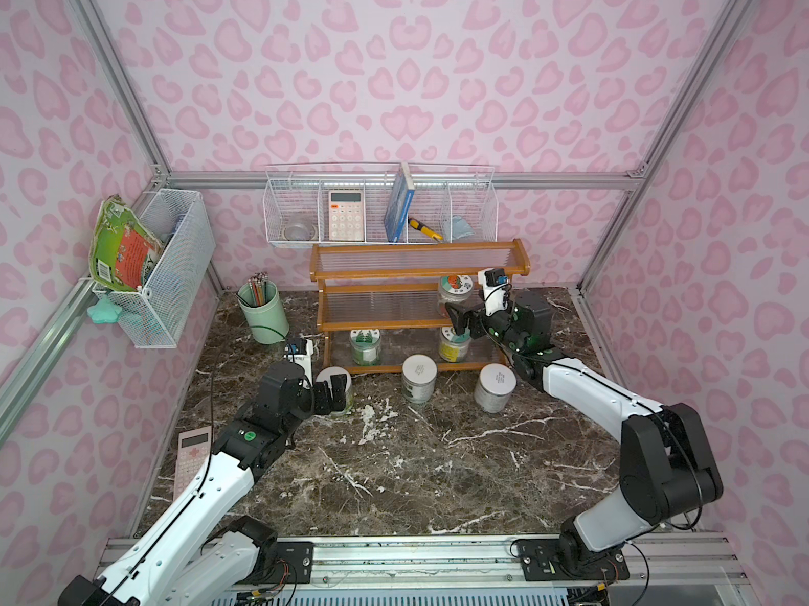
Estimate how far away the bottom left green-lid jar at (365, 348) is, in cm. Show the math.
Edge pixels: (365, 328), (365, 367)
Real size ≈ 10.6 cm
Size in pixels = 367 − 328 = 39 px
Focal length ≈ 380 px
Depth = focal length × real size / size in pixels = 380 × 10.6 / 39 = 103.3 cm
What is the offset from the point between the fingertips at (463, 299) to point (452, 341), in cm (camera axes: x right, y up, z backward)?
-0.6, -10.2, -9.6
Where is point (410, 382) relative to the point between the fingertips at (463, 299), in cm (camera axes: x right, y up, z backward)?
-11.7, -19.8, -3.4
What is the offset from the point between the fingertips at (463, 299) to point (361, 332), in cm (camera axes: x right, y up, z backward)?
-23.9, -8.0, -11.3
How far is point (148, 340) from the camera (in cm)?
80.6
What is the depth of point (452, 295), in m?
0.892
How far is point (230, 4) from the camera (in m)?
0.724
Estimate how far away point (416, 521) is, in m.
0.800
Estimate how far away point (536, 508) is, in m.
0.813
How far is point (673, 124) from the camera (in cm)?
85.6
